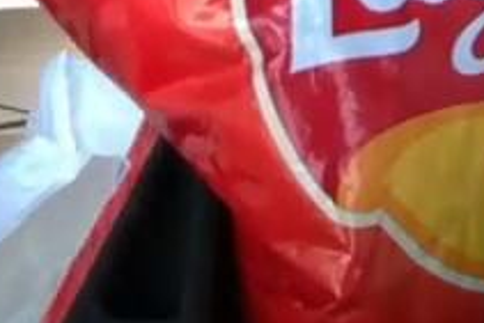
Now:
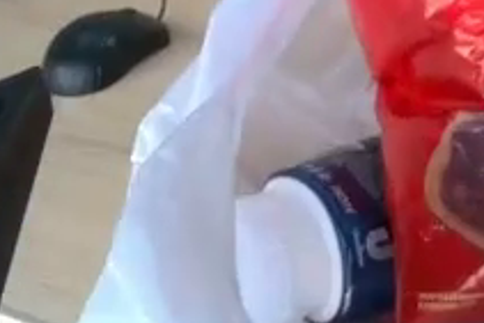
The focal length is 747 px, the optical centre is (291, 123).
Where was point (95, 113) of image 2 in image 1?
out of view
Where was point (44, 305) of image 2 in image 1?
out of view
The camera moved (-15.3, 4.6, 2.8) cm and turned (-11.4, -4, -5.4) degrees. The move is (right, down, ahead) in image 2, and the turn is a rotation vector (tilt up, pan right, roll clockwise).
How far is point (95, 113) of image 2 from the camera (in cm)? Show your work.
Match in image 1: out of view, so can't triangulate
Depth by eye ≈ 40.6 cm
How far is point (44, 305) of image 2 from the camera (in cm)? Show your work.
Match in image 1: out of view, so can't triangulate
Depth by eye ≈ 29.5 cm
